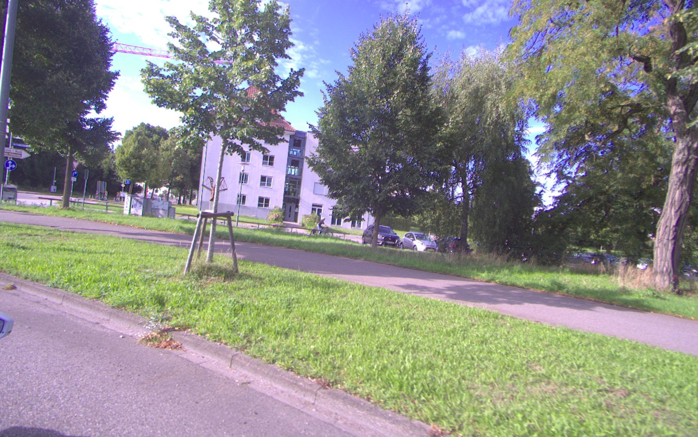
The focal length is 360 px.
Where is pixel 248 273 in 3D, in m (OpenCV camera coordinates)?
(-2.16, 0.91, 7.55)

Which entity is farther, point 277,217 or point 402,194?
point 277,217

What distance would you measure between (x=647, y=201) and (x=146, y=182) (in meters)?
61.1

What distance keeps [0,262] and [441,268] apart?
10465 millimetres

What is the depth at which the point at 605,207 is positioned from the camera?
20.4m

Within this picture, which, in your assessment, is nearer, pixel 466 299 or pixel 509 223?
pixel 466 299

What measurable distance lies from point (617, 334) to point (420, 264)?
615cm

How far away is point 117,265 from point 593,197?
2166 centimetres

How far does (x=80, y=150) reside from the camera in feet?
67.8

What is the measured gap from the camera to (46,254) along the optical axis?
7012mm

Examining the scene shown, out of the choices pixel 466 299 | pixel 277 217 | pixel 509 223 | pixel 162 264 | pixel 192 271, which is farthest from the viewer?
pixel 277 217

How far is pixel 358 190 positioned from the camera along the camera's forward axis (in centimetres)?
1377

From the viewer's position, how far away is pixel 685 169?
10.9 m

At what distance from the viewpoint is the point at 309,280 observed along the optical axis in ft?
25.4

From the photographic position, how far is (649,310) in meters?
8.74

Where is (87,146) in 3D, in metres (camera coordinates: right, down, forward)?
(-15.16, -4.54, 20.69)

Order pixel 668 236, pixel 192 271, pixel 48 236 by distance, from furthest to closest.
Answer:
pixel 668 236
pixel 48 236
pixel 192 271

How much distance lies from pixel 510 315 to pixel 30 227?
13.9 m

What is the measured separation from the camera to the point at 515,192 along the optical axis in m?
18.8

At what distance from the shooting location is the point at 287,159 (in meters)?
47.9

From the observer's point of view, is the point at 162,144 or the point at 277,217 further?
the point at 162,144

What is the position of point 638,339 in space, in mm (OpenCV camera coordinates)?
(4934, 1826, 6144)

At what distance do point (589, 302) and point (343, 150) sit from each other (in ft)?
29.2
